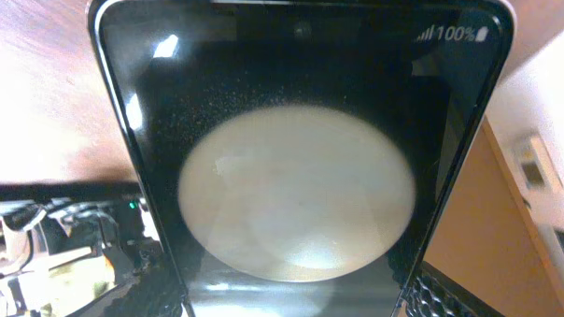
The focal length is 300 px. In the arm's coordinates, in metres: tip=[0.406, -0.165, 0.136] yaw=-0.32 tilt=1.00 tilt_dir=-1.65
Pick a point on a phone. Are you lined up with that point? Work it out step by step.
Phone: pixel (208, 61)
Where the gripper would land if lowered vertically: (296, 275)
Gap right in the picture ≈ 0.001 m
Gap up in the picture ≈ 0.047 m
Picture right, in the arm's axes = (cos(yaw), sin(yaw)) = (cos(-0.32), sin(-0.32)) = (0.949, -0.315)
Picture up, in the arm's axes = (-sin(yaw), cos(yaw)) = (0.315, 0.949)
Move = gap right × picture right + gap up × picture up = 0.001 × (0.949, -0.315) + 0.047 × (0.315, 0.949) = (0.016, 0.044) m
Goal = tip + move = (0.406, -0.165) + (0.016, 0.044) = (0.422, -0.121) m
Distance to move = √(0.016² + 0.044²) = 0.047 m
Lined up (within 0.02 m)? 0.047 ≥ 0.02, so no
